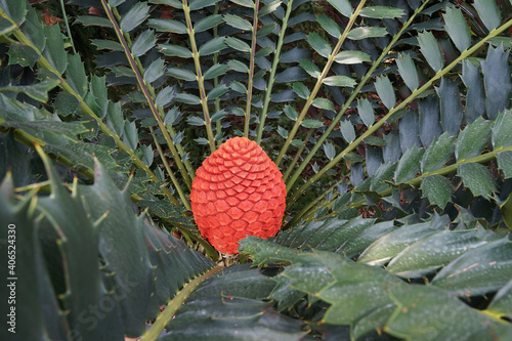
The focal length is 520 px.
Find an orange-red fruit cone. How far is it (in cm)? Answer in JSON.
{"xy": [238, 195], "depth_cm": 149.8}
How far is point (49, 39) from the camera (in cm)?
134.2
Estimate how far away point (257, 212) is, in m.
1.517
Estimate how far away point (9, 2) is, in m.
1.220
